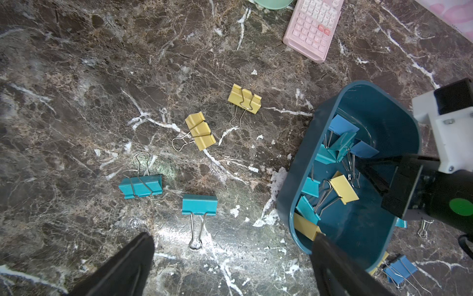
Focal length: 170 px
Should an alarm that triggers when the yellow clip seen at column 304, row 226 is left of the gripper in the camera view stay silent?
A: no
B: yes
B
Working rightmost-first in the camera view, which should be grasped before the other, the yellow clip seen at column 304, row 226 or the teal clip seen at column 142, row 186?
A: the teal clip
B: the yellow clip
B
